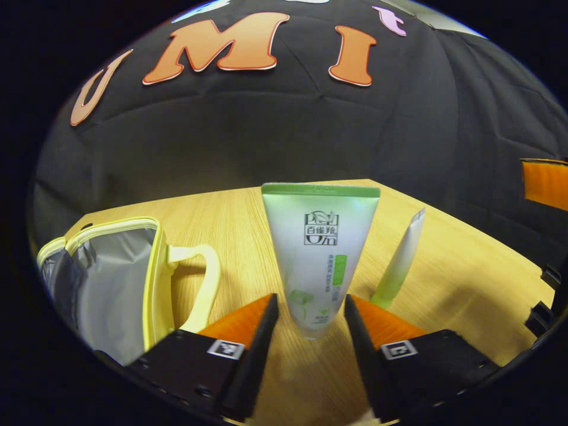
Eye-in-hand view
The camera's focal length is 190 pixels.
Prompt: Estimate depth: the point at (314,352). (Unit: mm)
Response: roughly 120 mm

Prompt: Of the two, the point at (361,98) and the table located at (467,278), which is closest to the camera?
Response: the table located at (467,278)

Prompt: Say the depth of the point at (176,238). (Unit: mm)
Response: roughly 308 mm

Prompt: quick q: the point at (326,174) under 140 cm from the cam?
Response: yes

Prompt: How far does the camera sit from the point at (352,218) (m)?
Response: roughly 0.079 m

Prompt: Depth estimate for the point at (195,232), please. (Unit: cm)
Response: roughly 32.6 cm

